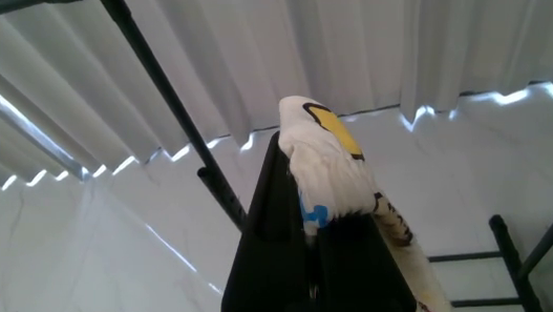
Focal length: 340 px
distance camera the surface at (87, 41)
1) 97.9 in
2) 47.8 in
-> 2
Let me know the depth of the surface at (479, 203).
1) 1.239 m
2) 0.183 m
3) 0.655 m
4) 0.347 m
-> 1
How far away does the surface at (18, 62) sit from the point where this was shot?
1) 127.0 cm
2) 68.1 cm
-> 1
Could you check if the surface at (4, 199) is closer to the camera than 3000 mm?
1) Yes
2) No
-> 1
